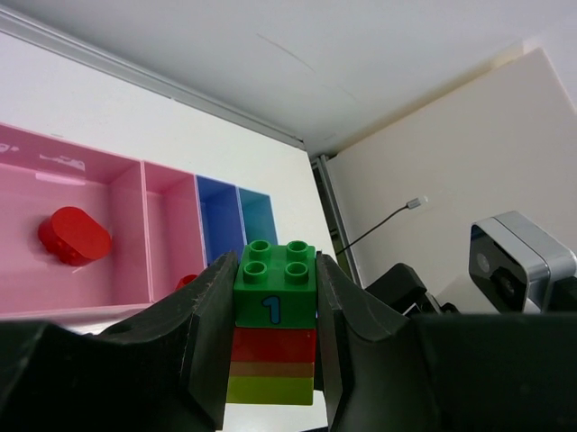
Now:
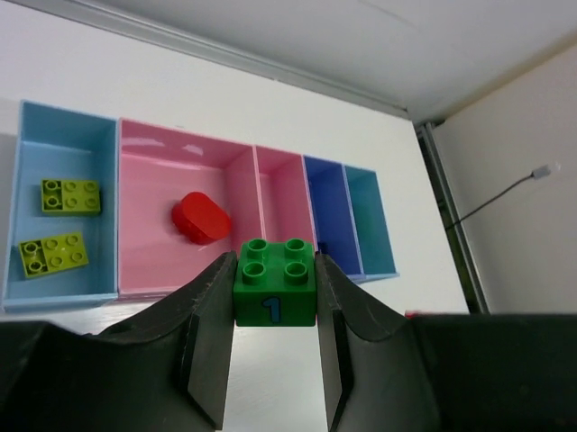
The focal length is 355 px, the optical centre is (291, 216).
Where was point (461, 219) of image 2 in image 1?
[350, 244]
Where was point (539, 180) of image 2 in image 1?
[412, 210]
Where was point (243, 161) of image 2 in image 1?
[130, 177]
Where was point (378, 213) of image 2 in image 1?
[270, 236]
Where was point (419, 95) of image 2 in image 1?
[314, 129]
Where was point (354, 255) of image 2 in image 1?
hidden
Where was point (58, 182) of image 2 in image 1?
out of view
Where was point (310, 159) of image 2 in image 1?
[203, 180]
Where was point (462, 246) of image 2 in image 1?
[350, 269]
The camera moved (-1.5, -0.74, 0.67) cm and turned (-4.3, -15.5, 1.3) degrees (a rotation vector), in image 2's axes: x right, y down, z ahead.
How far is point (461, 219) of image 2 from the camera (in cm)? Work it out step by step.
Same point in image 1: (350, 244)
Lens distortion: small
Without the rotation = (350, 244) rotated by (4.3, 15.5, -1.3) degrees = (456, 216)
Shift in x = 456 - 461 = -5 px, too small to triangulate
Depth ≈ 94.7 cm
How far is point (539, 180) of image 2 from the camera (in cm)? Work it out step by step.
Same point in image 1: (412, 210)
Lens distortion: small
Without the rotation = (412, 210) rotated by (4.3, 15.5, -1.3) degrees = (534, 176)
Shift in x = 534 - 539 = -5 px, too small to triangulate
Depth ≈ 82.3 cm
